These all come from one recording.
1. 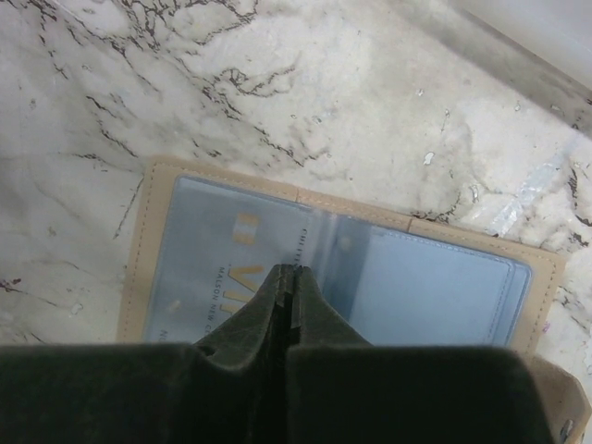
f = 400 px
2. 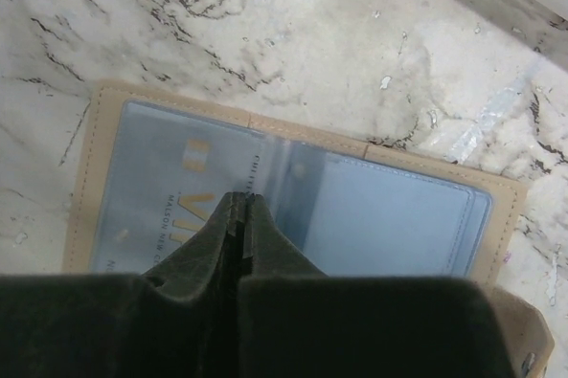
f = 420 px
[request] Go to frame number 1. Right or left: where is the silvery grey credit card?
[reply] right
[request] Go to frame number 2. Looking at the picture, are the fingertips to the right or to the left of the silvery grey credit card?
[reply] left
